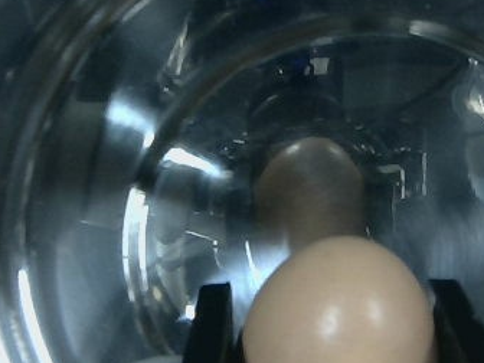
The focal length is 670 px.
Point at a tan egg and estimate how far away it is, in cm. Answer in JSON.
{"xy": [337, 330], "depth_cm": 13.5}
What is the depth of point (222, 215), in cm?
19.0
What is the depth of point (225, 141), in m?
0.19
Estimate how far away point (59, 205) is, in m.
0.18
